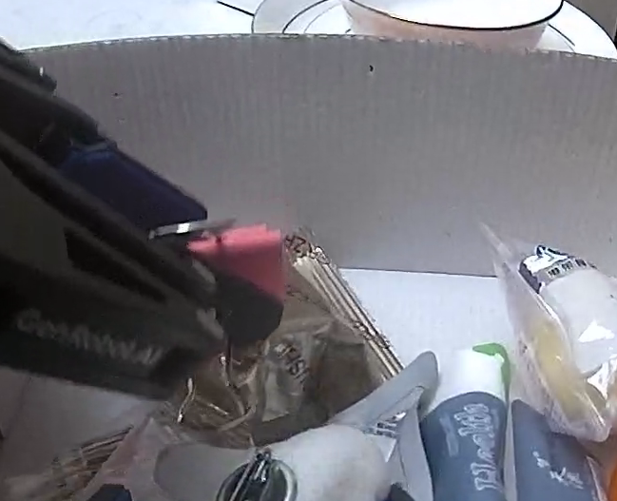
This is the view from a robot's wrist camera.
Input: What distance is the spot at 612,467 from the camera at? Round it. Reply in plain English.
Output: Somewhere near 21 cm.
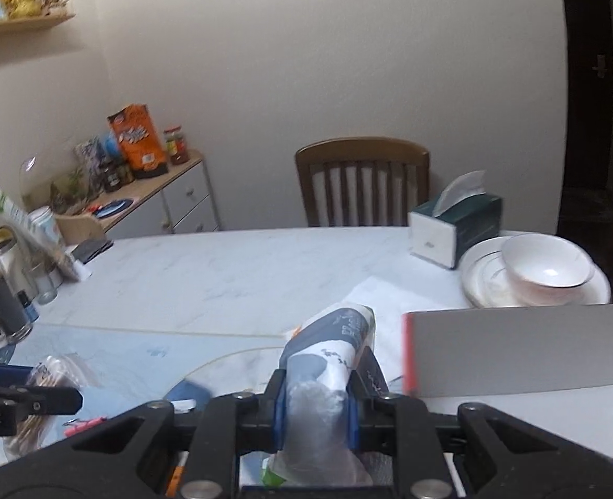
Input: What distance is the spot at 580,39 from the camera at? Round it. Reply in plain English.
Output: Somewhere near 198 cm.
